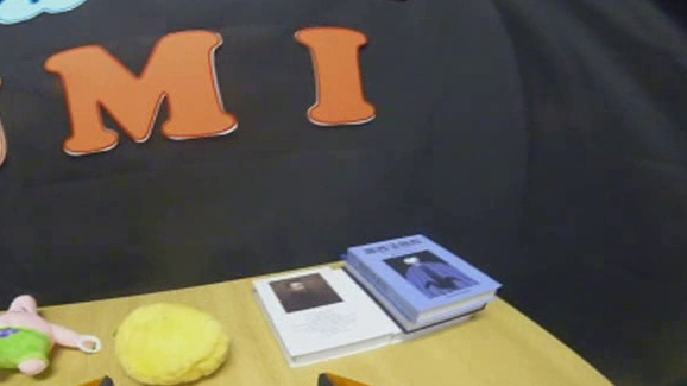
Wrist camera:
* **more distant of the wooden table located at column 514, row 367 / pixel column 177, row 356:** The wooden table located at column 514, row 367.
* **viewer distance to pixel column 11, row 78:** 21.9 inches.
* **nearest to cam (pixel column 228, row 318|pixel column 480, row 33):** Pixel column 228, row 318.
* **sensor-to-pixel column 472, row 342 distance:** 23.3 inches.
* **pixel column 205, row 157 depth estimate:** 30.6 inches.
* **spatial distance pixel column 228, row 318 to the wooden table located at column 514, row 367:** 20.0 inches.
